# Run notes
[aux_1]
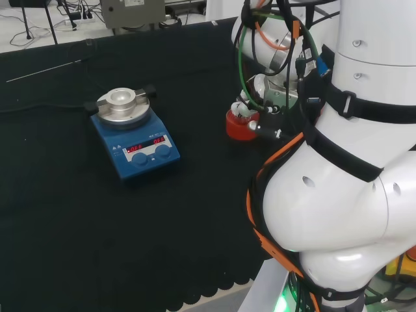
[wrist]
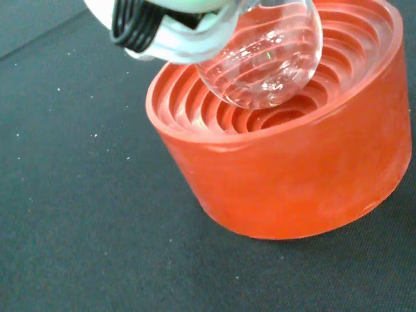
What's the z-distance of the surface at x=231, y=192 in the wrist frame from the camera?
approximately 0.133 meters
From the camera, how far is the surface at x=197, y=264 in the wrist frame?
approximately 0.152 meters
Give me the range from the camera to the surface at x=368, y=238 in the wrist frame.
approximately 0.134 meters
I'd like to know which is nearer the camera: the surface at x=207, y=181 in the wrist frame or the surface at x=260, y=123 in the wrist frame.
the surface at x=207, y=181 in the wrist frame
